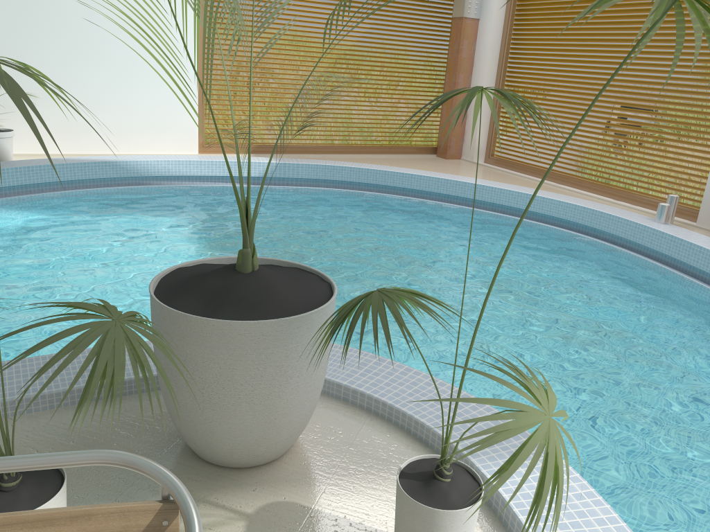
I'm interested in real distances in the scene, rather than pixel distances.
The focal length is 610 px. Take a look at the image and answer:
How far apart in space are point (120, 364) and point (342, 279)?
12.0 ft

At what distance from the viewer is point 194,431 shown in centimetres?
211

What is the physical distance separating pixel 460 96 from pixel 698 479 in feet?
26.2

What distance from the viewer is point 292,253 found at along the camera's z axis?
219 inches

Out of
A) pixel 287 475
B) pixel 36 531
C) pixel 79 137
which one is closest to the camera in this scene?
pixel 36 531

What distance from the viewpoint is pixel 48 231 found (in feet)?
18.5

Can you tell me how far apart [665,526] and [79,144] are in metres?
7.72

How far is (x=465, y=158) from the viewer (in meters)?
10.2

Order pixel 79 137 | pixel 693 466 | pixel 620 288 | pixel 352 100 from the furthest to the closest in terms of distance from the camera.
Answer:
pixel 352 100 → pixel 79 137 → pixel 620 288 → pixel 693 466

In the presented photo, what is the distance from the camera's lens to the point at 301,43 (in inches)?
606

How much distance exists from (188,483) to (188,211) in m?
4.91

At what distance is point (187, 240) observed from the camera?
5709 mm

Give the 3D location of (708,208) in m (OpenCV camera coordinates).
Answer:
(3.75, -0.61, 6.53)

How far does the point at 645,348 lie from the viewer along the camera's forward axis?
4.15 m

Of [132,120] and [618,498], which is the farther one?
[132,120]

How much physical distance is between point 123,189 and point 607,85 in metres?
7.02

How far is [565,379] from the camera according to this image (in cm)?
364

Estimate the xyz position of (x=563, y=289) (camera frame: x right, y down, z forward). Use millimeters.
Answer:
(1758, 196, 5187)

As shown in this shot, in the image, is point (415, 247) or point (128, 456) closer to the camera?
point (128, 456)

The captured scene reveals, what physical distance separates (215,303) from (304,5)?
8.12 metres

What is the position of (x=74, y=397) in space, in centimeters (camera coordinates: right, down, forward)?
(-116, 54, 253)

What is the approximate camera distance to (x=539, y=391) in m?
1.43

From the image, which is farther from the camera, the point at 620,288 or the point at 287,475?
the point at 620,288
